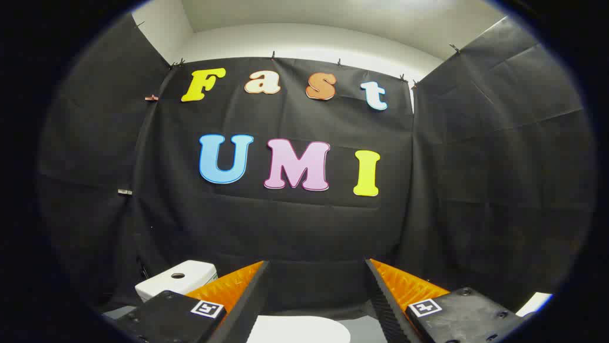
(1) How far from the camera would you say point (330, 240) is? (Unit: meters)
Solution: 1.00 meters
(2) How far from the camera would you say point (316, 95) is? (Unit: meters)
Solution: 1.18 meters
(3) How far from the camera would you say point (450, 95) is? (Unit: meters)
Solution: 0.85 meters
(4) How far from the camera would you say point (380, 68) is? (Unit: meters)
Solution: 1.33 meters
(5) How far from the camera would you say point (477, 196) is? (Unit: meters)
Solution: 0.64 meters
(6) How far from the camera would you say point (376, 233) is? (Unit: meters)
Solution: 1.05 meters
